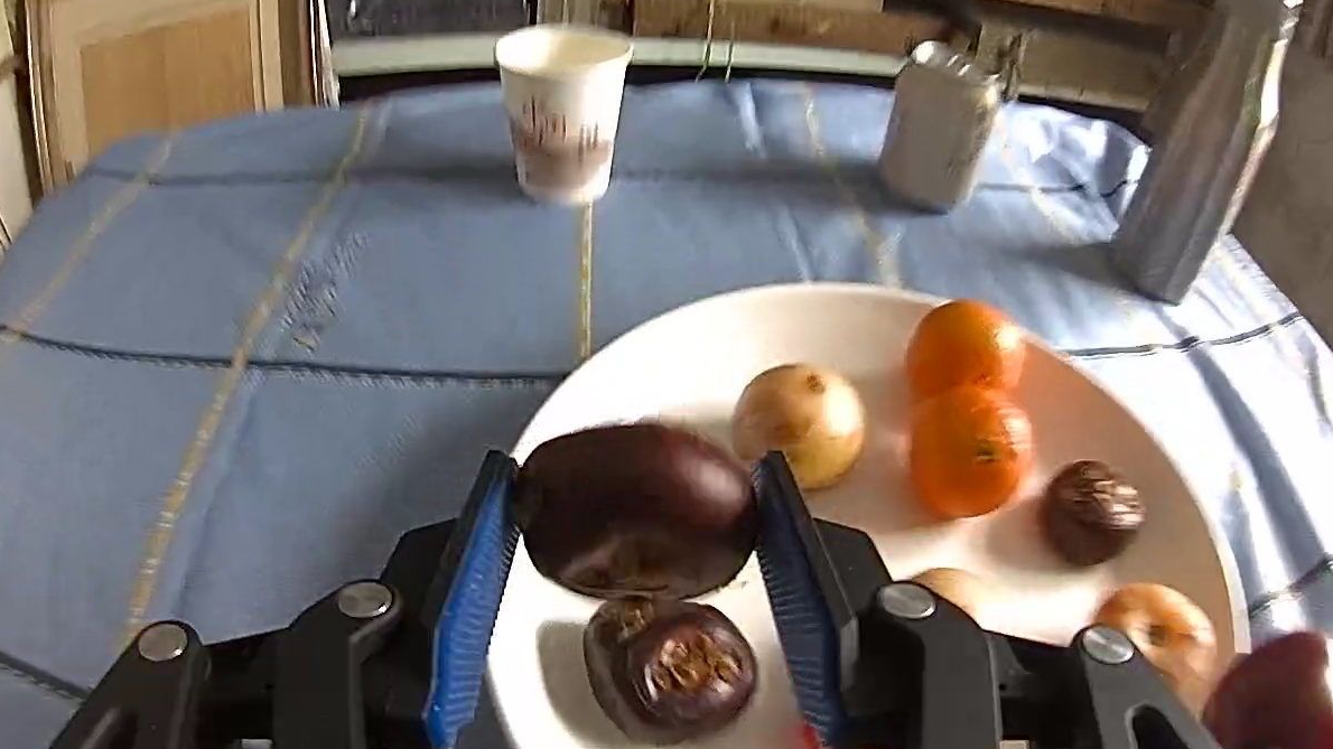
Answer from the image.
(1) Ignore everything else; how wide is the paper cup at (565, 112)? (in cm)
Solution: 6.4 centimetres.
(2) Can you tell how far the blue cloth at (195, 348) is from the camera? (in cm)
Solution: 28.0 centimetres.
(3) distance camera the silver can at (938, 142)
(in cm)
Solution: 37.1 centimetres.
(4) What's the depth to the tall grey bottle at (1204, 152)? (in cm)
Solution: 29.2 centimetres.
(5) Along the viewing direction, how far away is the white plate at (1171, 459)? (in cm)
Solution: 20.5 centimetres.
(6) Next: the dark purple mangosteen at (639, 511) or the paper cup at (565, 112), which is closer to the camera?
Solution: The dark purple mangosteen.
